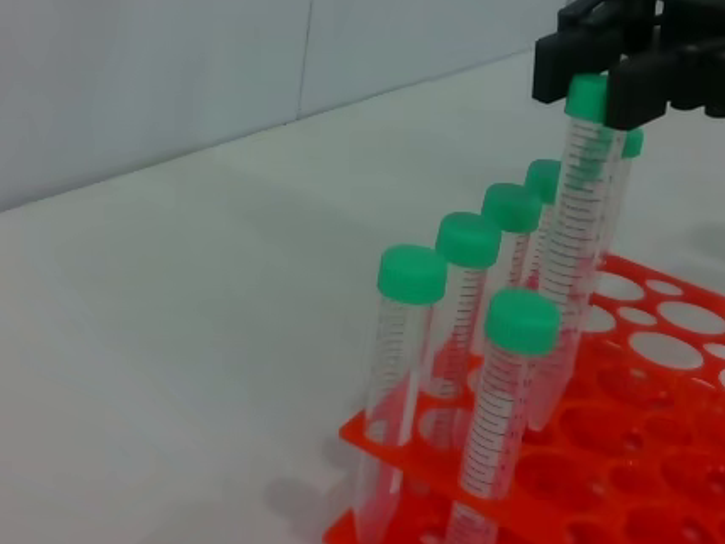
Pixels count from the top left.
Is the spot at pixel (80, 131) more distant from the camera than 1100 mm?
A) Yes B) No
B
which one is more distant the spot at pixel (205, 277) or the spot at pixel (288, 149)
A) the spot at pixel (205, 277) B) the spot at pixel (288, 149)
B
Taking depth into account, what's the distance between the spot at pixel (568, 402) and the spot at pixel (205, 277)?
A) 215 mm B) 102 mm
A
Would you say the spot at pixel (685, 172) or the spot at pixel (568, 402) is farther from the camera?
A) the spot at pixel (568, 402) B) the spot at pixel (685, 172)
B
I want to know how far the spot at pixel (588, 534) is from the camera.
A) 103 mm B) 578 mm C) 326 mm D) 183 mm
C
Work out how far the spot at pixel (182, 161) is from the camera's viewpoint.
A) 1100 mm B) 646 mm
B
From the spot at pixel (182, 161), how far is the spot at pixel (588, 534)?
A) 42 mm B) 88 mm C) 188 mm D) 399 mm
D
